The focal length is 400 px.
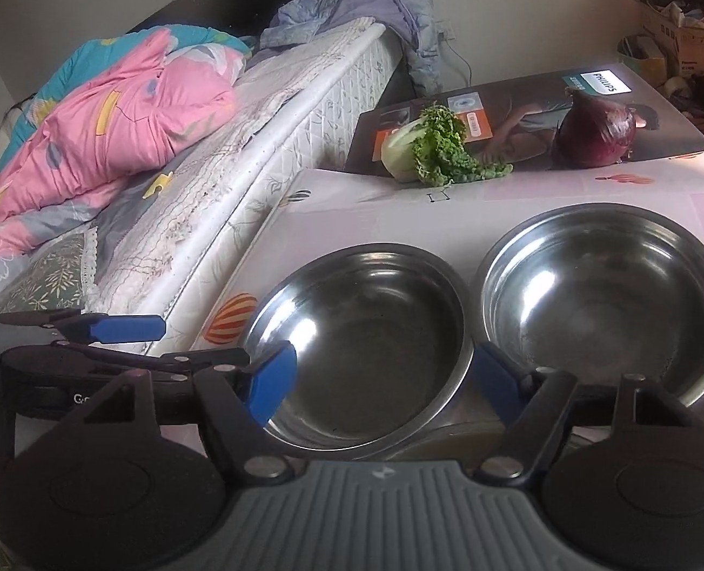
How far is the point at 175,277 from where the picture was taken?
467mm

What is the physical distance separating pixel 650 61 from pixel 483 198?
1.24 m

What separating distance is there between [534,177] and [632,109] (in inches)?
10.15

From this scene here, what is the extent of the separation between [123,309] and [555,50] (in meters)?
1.70

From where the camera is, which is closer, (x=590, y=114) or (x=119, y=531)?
(x=119, y=531)

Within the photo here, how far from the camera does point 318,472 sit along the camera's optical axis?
5.8 centimetres

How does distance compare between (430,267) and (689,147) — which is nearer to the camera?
(430,267)

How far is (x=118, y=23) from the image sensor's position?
1627 millimetres

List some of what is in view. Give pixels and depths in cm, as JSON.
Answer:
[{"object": "red onion", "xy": [599, 132], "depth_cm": 35.5}, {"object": "bok choy", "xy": [432, 145], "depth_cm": 45.2}]

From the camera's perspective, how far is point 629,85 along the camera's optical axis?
1.631 feet

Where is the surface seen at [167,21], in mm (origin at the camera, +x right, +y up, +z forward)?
(-952, 1278, 1537)

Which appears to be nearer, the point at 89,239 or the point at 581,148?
the point at 581,148

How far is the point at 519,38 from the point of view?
130.3 centimetres

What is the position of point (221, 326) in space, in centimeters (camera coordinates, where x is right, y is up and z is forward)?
(-12.9, -4.1, 38.3)

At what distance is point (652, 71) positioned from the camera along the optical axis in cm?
95.0

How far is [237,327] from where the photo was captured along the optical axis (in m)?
0.37

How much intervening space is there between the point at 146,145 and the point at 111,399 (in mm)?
688

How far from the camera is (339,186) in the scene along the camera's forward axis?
1.709 feet
